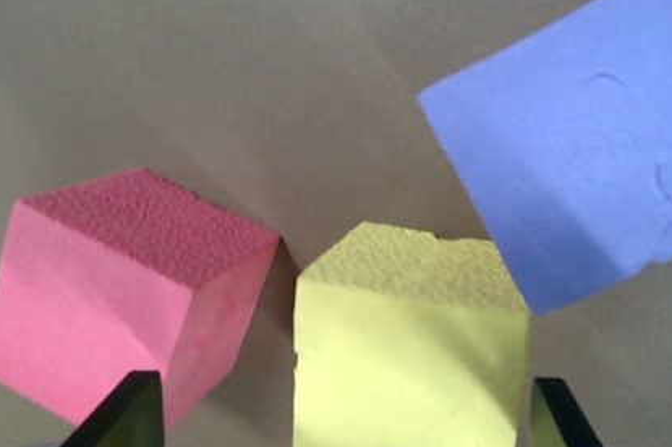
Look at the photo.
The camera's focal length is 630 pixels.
After a horizontal flip of the picture, which one should I tell a viewer is the leftmost, the purple-ish block @ (599, 141) or the pink block @ (128, 274)? Answer in JSON. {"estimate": "the purple-ish block"}
From the camera's spot, on which side of the yellow block @ (412, 319) should I tell someone to look for the pink block @ (128, 274), left or right? Answer in JSON. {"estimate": "left"}
A graduated filter darkens the photo progressively toward its bottom edge. Which of the purple-ish block @ (599, 141) or the yellow block @ (412, 319) gets darkened more? Answer in JSON. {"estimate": "the yellow block"}
If you traced a finger across the picture starting from its right side, would it hit the yellow block @ (412, 319) after the purple-ish block @ (599, 141)? Answer in JSON. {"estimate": "yes"}
If this photo were rotated 180 degrees, which would then sit nearer the top edge, the purple-ish block @ (599, 141) or the pink block @ (128, 274)? Answer in JSON. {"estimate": "the pink block"}
